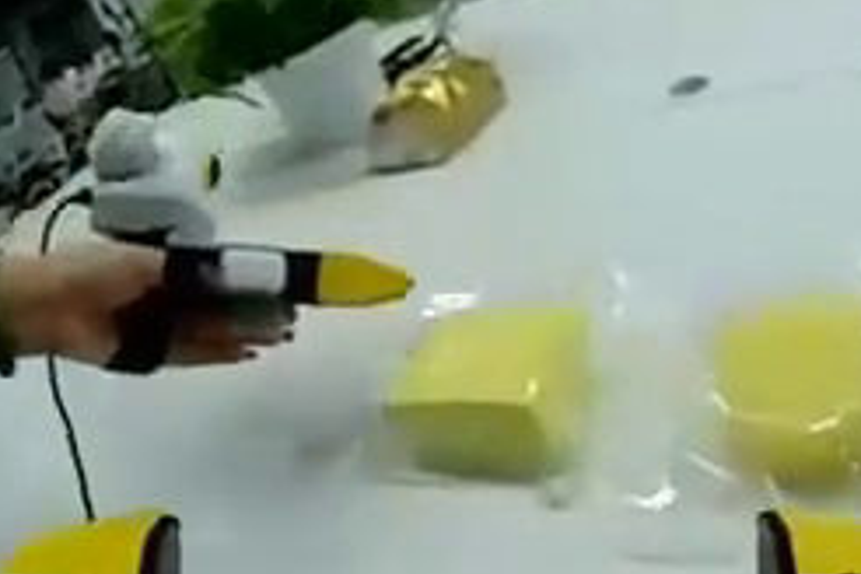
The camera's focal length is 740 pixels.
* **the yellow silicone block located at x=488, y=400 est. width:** 0.095 m
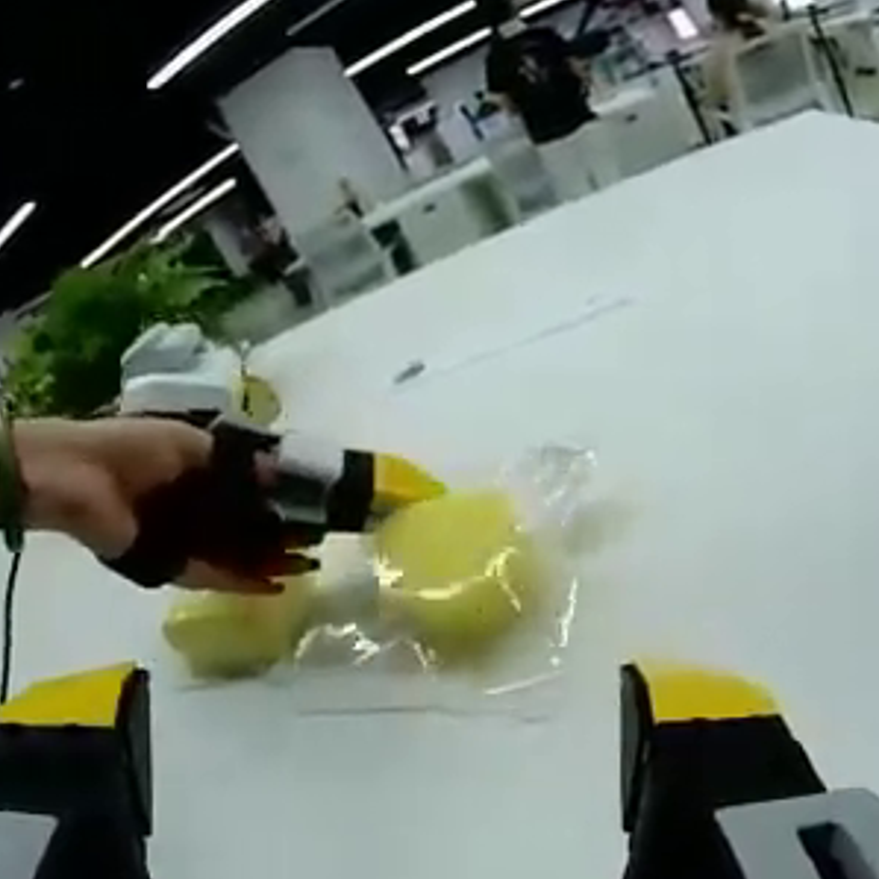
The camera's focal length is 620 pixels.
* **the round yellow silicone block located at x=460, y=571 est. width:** 0.071 m
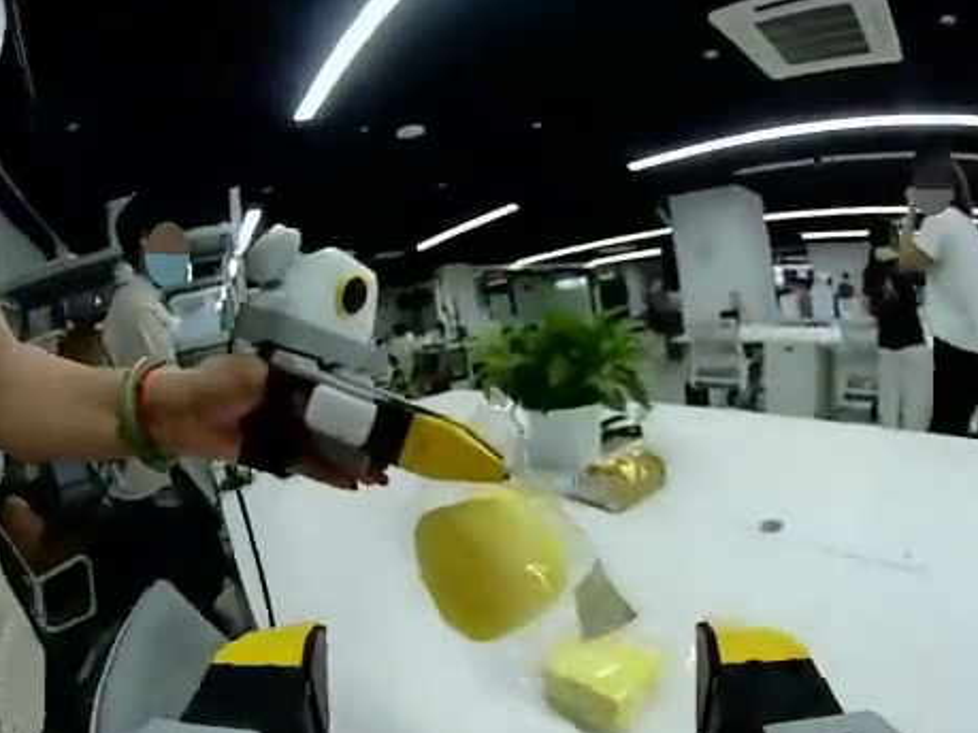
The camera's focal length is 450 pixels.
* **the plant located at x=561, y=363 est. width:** 0.176 m
